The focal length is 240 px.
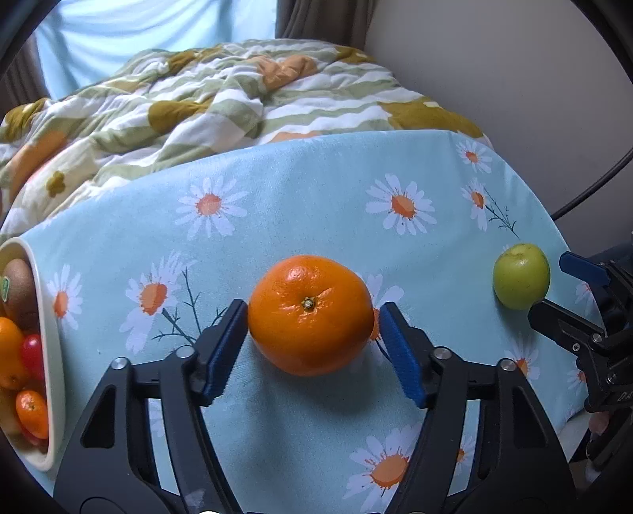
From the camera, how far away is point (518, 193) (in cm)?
20.6

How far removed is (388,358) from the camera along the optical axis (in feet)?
0.42

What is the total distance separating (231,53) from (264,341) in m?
0.94

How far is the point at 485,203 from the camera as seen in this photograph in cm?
20.6

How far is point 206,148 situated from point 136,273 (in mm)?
298

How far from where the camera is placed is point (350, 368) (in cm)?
12.4

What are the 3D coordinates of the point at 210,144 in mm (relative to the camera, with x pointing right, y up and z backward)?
(-178, 165, -365)

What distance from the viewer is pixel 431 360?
0.07 meters

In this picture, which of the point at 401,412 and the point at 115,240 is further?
the point at 115,240

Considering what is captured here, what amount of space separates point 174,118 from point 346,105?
41.5 cm

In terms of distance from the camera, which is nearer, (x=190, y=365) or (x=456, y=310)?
(x=190, y=365)

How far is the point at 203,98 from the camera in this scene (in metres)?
0.51

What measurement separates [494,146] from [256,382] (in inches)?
33.13

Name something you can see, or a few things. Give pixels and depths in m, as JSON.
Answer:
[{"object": "daisy-print tablecloth", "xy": [316, 206], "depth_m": 0.173}, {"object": "orange", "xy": [310, 314], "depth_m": 0.093}]

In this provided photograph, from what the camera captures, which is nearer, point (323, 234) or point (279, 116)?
point (323, 234)

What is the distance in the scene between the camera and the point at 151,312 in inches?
4.77

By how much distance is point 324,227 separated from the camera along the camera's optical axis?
16.5cm

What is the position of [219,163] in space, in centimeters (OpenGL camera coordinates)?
(-7.8, 6.4, -18.1)
